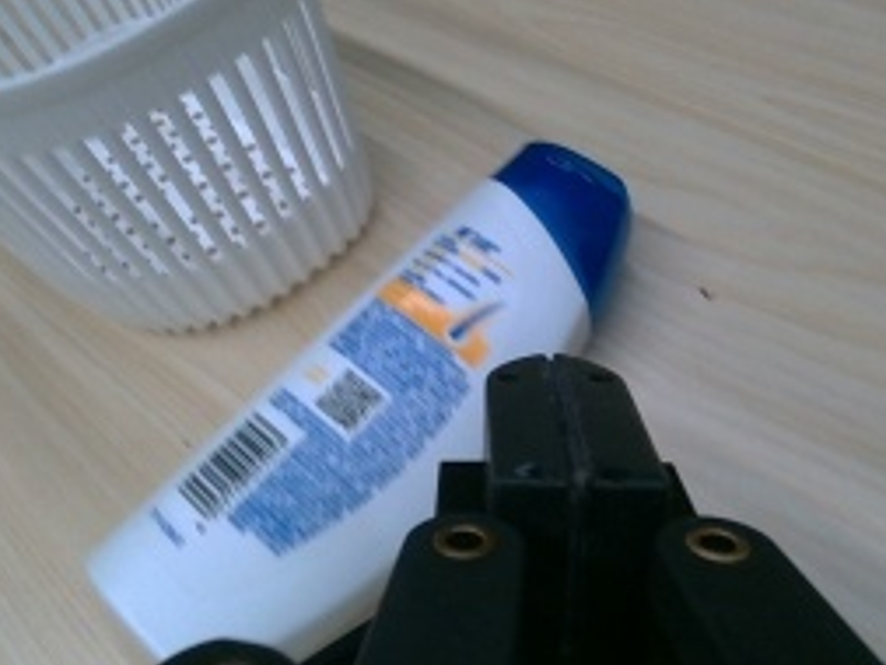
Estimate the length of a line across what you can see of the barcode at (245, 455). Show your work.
Actual size ≈ 2.5 cm
Opposite edges: (195, 505), (275, 426)
Size in pixels = √((275 − 195)² + (505 − 426)²) = 112 px
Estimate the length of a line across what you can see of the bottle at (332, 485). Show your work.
Actual size ≈ 16.2 cm
Opposite edges: (158, 654), (629, 199)
Size in pixels = √((629 − 158)² + (654 − 199)²) = 655 px
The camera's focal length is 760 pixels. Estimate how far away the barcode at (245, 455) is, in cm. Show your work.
Distance from the camera = focal length × actual size ÷ size in pixels = 760 × 2.5 ÷ 112 = 17.0 cm
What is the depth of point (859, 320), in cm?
21.0
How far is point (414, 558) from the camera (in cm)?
6.8
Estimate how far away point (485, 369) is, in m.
0.190
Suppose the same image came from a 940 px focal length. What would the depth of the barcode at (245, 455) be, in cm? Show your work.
Distance from the camera = focal length × actual size ÷ size in pixels = 940 × 2.5 ÷ 112 = 21.0 cm
